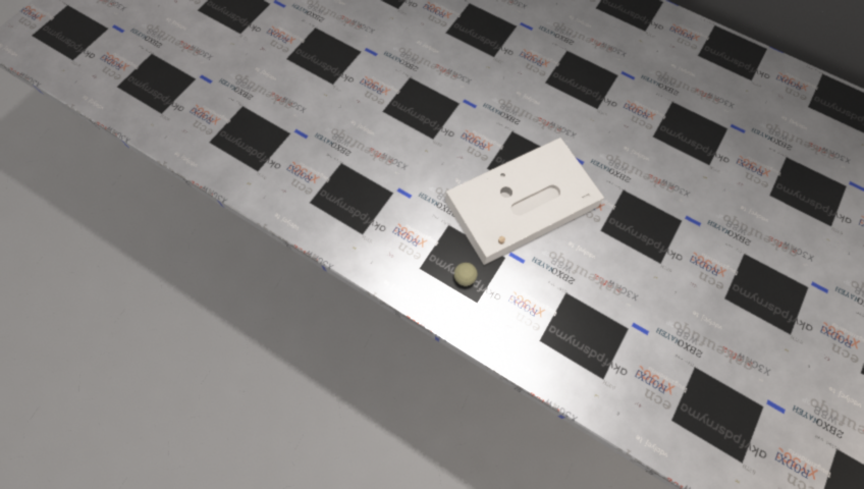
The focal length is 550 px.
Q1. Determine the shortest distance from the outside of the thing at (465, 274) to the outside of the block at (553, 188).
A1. 2 cm

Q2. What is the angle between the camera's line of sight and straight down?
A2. 22°

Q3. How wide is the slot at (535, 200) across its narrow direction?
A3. 2 cm

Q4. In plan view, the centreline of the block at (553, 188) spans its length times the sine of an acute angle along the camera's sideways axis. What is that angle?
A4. 59°

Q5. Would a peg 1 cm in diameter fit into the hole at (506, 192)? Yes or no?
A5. yes

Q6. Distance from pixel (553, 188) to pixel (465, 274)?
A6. 19 cm

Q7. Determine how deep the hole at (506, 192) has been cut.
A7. 2 cm

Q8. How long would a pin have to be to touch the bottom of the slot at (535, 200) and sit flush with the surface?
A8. 1 cm

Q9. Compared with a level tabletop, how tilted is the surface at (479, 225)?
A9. 0°

